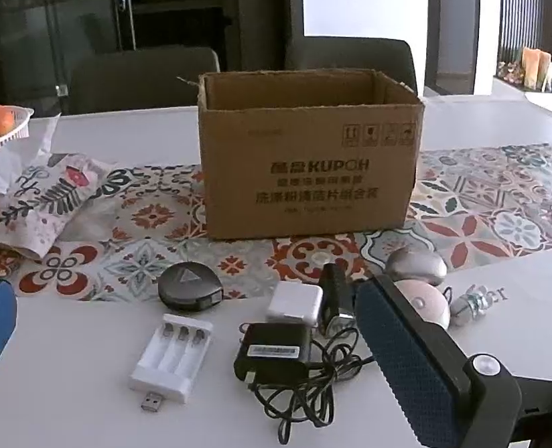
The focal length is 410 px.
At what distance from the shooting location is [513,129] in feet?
2.501

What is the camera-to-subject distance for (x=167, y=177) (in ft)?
1.884

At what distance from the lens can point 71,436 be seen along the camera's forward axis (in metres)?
0.243

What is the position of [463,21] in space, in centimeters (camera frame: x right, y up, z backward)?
(177.8, 167.6, -309.6)

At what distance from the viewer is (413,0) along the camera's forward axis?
1.556 meters

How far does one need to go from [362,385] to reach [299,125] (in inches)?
9.34

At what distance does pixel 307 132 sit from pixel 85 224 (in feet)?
0.946

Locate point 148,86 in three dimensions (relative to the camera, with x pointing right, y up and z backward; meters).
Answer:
(-0.283, 0.310, -0.858)

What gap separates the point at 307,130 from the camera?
38.6 cm

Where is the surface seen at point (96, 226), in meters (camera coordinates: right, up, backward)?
(-0.214, -0.006, -0.464)

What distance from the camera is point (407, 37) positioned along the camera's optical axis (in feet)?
5.408

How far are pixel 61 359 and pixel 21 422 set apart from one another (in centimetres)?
7.1

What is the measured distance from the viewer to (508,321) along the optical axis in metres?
0.349

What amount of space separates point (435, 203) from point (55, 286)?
1.538ft

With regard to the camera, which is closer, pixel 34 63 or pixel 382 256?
pixel 382 256

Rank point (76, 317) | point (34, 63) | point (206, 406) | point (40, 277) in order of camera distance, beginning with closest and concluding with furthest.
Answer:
1. point (206, 406)
2. point (76, 317)
3. point (40, 277)
4. point (34, 63)

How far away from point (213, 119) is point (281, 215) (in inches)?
5.13

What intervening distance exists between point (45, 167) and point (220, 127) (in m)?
0.241

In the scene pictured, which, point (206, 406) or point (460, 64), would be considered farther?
point (460, 64)

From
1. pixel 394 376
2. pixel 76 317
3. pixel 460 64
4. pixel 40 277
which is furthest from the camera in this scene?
pixel 460 64

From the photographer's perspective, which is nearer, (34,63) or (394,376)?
(394,376)

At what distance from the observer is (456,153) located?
65.4cm

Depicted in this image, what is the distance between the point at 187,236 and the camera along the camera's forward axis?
0.459 meters
